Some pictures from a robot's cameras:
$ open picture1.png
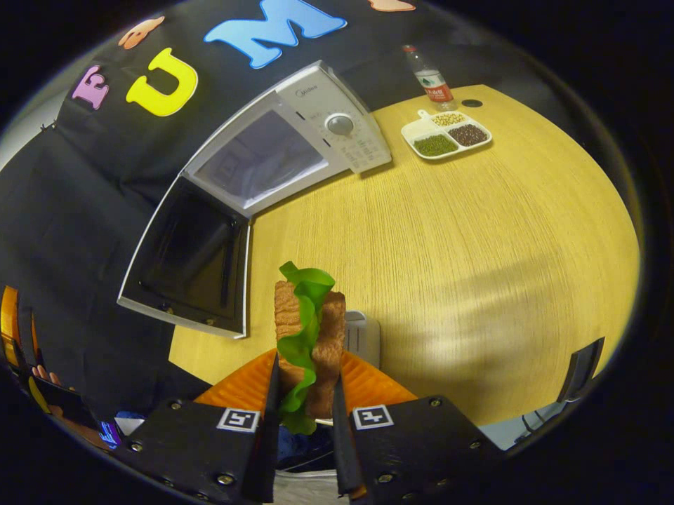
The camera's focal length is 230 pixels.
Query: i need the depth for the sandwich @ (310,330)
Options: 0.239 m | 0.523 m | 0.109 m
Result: 0.109 m
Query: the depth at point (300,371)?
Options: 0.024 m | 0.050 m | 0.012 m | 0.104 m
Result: 0.104 m
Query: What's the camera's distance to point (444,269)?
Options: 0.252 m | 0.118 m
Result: 0.252 m
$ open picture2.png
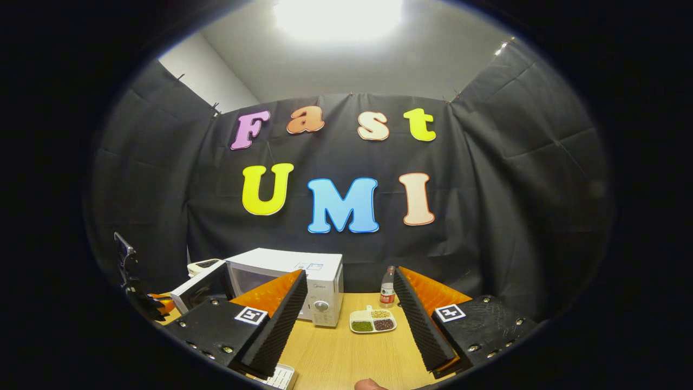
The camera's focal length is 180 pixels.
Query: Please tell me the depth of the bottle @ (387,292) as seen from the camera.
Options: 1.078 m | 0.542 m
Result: 0.542 m
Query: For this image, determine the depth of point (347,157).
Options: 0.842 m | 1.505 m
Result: 0.842 m
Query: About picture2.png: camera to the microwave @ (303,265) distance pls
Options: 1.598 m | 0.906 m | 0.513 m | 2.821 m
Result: 0.513 m
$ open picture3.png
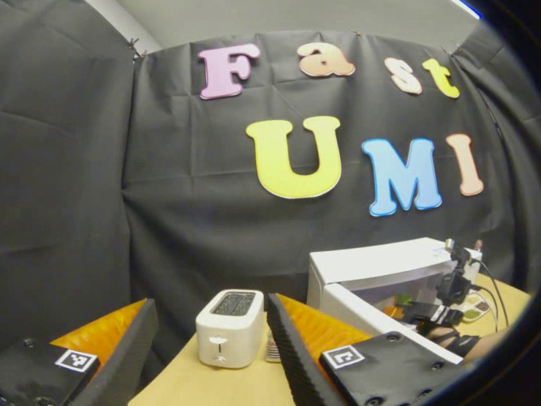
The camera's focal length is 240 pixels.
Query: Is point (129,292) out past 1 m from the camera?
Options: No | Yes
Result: No
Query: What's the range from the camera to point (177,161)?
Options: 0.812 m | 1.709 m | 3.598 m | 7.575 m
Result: 0.812 m
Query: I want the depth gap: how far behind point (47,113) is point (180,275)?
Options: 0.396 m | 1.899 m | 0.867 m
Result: 0.396 m
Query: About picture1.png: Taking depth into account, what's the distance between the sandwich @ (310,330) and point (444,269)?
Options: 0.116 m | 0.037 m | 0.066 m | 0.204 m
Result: 0.204 m
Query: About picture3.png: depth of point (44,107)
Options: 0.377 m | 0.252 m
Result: 0.377 m
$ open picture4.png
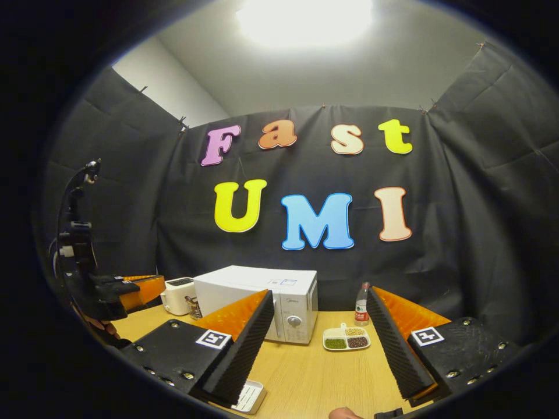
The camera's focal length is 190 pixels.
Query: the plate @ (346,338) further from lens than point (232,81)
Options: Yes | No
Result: No
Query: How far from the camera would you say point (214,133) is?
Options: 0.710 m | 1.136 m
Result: 1.136 m
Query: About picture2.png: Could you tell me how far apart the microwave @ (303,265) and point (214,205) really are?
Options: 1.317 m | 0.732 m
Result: 0.732 m
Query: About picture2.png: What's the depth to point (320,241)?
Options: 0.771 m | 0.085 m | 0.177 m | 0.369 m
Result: 0.771 m
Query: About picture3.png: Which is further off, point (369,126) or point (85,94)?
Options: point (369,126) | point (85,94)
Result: point (369,126)
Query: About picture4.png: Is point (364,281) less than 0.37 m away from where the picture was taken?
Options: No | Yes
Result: No
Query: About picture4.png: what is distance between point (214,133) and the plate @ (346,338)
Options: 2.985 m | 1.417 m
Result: 1.417 m
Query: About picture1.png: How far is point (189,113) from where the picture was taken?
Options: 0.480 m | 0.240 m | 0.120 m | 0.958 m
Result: 0.480 m
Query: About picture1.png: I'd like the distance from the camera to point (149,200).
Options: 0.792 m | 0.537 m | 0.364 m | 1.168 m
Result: 0.792 m
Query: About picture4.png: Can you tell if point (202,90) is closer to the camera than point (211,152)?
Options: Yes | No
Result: No
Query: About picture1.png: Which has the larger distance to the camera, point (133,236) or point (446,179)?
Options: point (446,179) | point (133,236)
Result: point (133,236)
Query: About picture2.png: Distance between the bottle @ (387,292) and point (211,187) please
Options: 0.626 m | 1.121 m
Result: 1.121 m
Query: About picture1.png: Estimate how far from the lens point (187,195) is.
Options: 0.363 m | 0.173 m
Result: 0.363 m
